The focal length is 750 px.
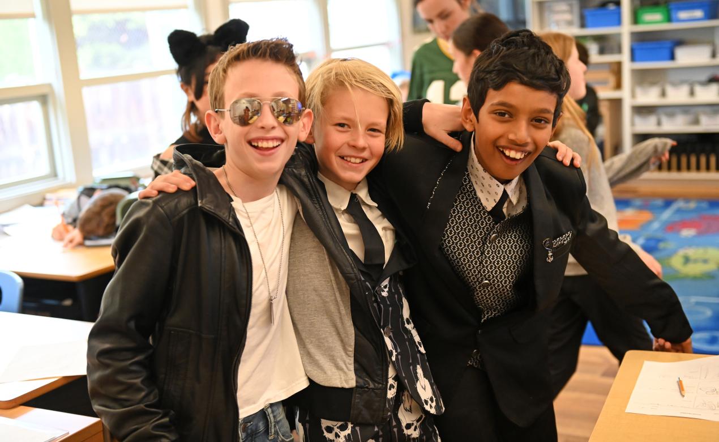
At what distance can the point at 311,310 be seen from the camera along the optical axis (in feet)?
5.11

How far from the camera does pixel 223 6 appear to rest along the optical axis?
18.4 feet

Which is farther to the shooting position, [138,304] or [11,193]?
[11,193]

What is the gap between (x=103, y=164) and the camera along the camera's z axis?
16.7ft

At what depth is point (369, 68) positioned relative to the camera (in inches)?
64.8

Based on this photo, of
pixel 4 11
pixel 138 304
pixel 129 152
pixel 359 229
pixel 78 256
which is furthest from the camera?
pixel 129 152

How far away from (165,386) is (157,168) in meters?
1.30

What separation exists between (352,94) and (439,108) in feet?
0.98

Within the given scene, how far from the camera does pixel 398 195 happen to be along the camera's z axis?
1714 mm

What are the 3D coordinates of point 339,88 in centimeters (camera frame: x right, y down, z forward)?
(-4, -29, 162)

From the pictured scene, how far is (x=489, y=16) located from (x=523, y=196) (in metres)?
1.30

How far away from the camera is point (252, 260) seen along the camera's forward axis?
58.5 inches

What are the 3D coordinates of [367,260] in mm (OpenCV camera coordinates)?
(17, 84, 1588)

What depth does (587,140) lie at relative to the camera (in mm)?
2406

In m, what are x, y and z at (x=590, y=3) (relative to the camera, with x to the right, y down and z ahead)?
(2.36, -2.22, 7.66)

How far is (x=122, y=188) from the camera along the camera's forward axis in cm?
366

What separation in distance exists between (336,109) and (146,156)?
4.09 meters

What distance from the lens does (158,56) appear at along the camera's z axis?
213 inches

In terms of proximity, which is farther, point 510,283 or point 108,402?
point 510,283

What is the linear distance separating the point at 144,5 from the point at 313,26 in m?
1.98

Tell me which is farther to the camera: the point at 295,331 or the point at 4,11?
the point at 4,11

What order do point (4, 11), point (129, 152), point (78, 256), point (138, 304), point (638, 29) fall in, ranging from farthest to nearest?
1. point (638, 29)
2. point (129, 152)
3. point (4, 11)
4. point (78, 256)
5. point (138, 304)

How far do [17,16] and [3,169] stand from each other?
2.95 ft
